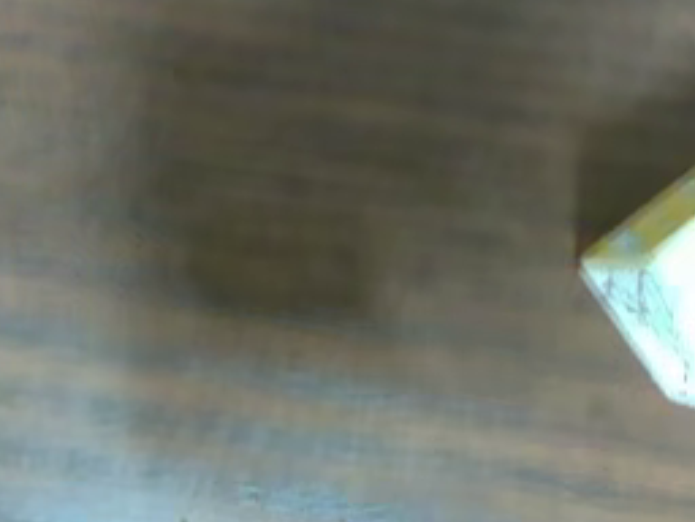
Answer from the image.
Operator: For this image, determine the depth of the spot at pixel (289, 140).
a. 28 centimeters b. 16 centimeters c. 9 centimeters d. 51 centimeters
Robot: b
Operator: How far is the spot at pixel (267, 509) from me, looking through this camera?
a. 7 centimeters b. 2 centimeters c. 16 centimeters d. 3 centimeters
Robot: c
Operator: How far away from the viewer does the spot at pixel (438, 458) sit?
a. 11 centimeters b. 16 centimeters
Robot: b
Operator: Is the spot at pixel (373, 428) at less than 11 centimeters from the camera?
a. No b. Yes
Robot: a
